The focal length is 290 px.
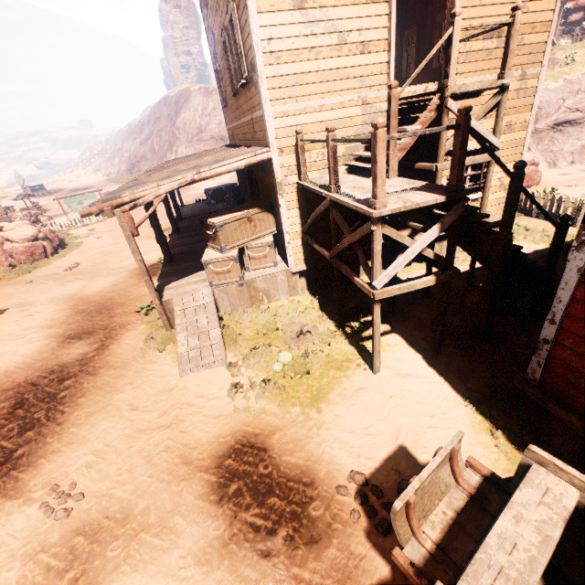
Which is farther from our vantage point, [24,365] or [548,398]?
[24,365]

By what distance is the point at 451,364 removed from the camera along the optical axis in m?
5.98

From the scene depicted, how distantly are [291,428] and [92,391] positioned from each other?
4.82 metres

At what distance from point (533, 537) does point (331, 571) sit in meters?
2.31

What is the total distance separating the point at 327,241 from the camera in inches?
340

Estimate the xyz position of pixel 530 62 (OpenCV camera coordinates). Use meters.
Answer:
(6.48, -6.25, 7.96)

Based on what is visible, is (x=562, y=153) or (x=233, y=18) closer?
(x=233, y=18)

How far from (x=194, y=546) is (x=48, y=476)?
3129 mm

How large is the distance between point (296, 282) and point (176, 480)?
5755 millimetres

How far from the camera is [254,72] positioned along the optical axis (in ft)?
22.2

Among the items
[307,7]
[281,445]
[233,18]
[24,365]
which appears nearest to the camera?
[281,445]

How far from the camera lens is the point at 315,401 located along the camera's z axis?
18.4ft

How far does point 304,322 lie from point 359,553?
16.1 ft

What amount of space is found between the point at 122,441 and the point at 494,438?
639 centimetres

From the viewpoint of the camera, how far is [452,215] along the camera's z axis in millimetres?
4695

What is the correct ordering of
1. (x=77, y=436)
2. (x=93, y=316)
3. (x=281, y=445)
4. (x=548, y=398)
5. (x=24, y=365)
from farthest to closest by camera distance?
(x=93, y=316)
(x=24, y=365)
(x=77, y=436)
(x=281, y=445)
(x=548, y=398)

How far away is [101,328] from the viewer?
9141 millimetres

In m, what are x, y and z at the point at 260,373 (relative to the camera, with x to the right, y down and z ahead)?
(-0.70, 1.80, 6.49)

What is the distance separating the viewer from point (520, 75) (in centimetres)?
805

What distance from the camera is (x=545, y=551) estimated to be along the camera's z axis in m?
2.26

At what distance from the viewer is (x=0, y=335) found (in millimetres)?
9594

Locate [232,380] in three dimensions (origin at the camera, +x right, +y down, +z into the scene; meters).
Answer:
(-1.32, 1.94, 6.43)

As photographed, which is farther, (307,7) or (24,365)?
(24,365)
